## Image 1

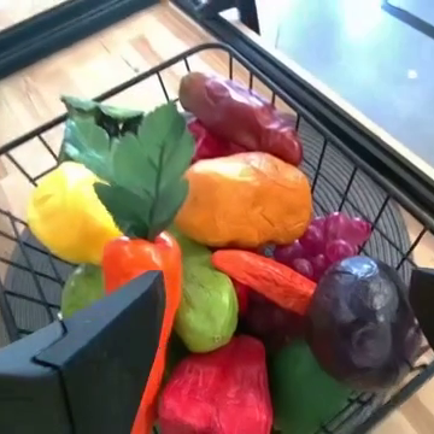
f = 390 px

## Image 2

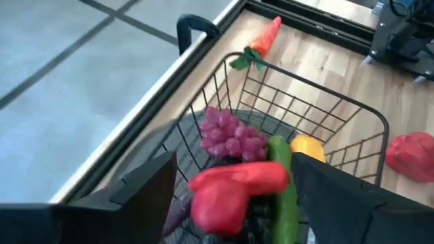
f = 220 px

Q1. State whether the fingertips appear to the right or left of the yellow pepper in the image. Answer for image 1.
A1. right

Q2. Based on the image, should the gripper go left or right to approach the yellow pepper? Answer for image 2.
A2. right

